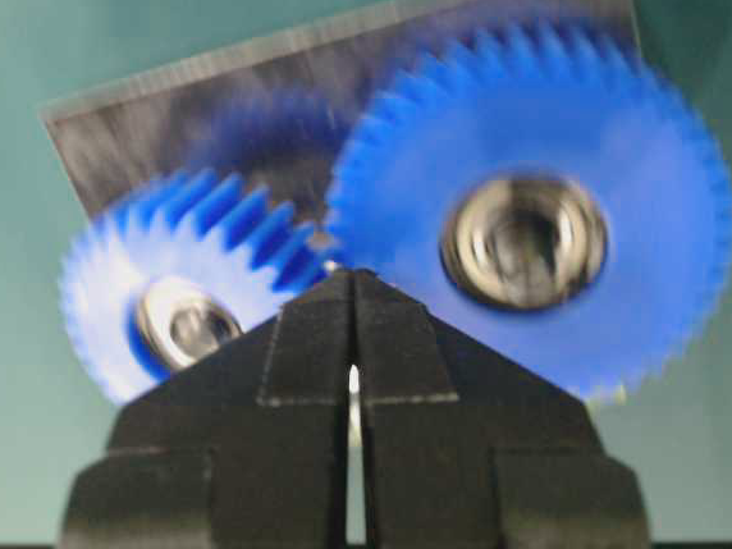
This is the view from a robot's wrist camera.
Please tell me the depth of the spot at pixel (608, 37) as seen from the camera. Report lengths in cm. around 17.2cm
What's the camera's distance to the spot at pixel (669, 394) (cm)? around 22.7cm
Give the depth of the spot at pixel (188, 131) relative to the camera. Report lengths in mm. around 192mm
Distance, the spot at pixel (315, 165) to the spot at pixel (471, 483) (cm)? around 12.4cm
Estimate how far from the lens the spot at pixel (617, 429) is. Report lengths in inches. around 9.2in
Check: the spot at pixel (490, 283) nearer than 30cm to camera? yep
